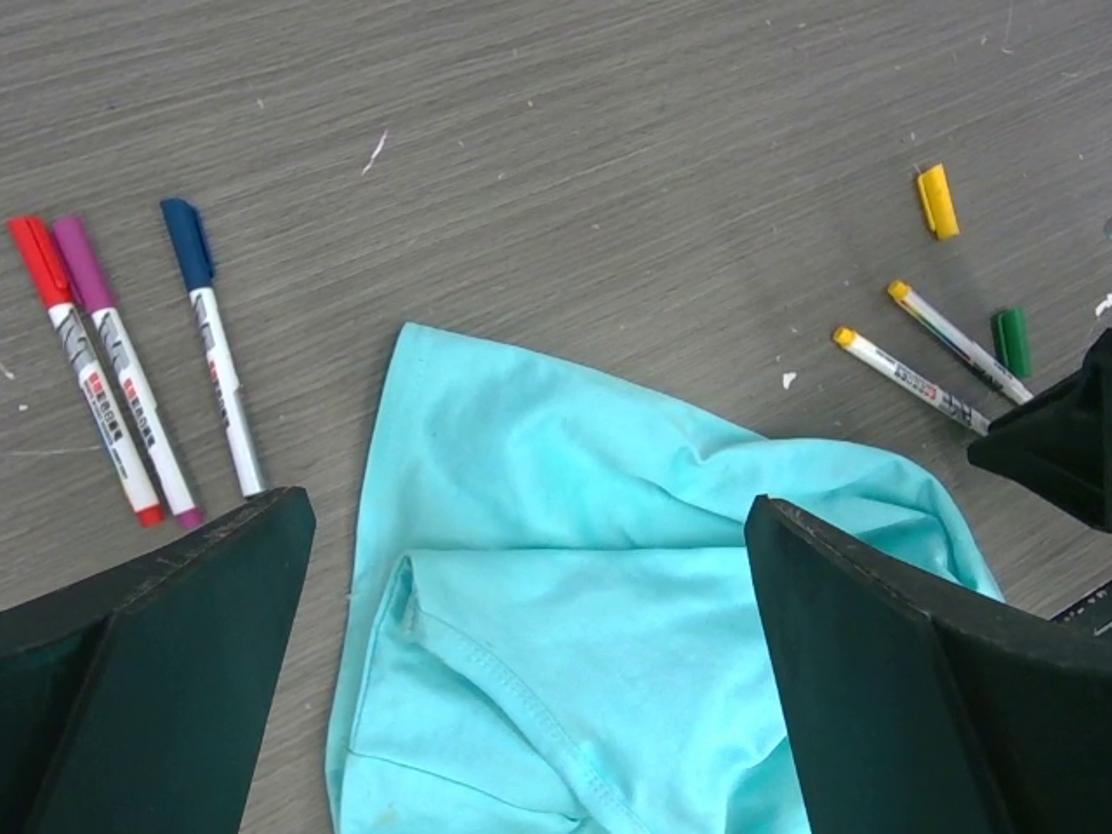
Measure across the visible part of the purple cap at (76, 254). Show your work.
Physical size: about 4.2 cm
Endpoints: (62, 217), (98, 309)
Size in the image = sqrt((98 - 62)^2 + (309 - 217)^2) = 99 px
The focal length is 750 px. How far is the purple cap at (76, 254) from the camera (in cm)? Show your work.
Depth = focal length * physical size / size in the image = 750 * 4.2 / 99 = 31.8 cm
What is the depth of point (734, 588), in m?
0.353
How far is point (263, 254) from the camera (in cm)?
34.1
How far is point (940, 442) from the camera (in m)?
0.422
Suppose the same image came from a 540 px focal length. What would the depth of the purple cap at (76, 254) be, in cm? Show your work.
Depth = focal length * physical size / size in the image = 540 * 4.2 / 99 = 22.9 cm
